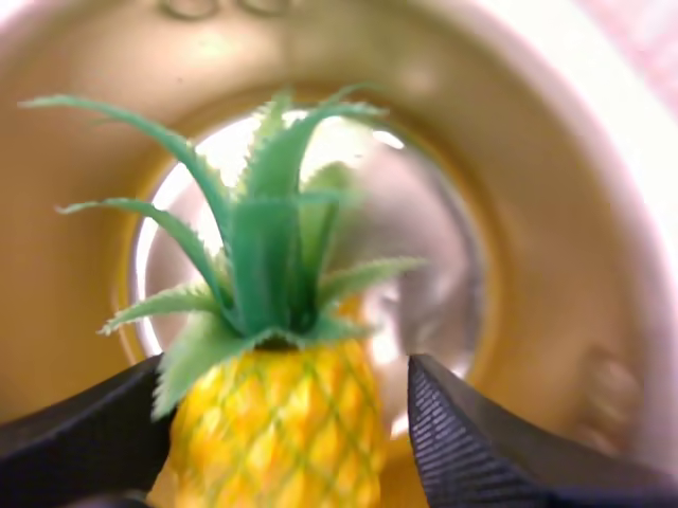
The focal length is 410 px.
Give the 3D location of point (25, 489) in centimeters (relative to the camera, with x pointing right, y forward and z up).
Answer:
(-4.8, 6.2, -3.5)

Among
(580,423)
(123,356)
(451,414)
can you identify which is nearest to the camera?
(451,414)

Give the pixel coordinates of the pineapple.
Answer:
(278, 424)

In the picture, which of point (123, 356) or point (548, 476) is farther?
point (123, 356)

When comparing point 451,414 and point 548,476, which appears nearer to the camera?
point 548,476

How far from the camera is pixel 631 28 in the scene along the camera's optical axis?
0.411 ft

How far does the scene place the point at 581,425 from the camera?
0.141 m

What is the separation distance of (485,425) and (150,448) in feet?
0.244

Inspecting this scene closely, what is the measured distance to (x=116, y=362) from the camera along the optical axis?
0.560 feet

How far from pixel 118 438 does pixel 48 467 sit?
0.018 meters

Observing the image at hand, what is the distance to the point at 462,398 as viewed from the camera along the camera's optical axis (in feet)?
0.287

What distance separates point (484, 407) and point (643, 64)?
0.392 ft

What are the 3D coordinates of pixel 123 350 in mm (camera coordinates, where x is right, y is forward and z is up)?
(-92, 171, -39)

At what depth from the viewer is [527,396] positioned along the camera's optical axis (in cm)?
14.6

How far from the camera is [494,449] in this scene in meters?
0.065

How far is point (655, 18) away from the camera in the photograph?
124 mm

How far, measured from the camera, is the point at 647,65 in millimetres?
126

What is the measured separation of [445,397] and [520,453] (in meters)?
0.026
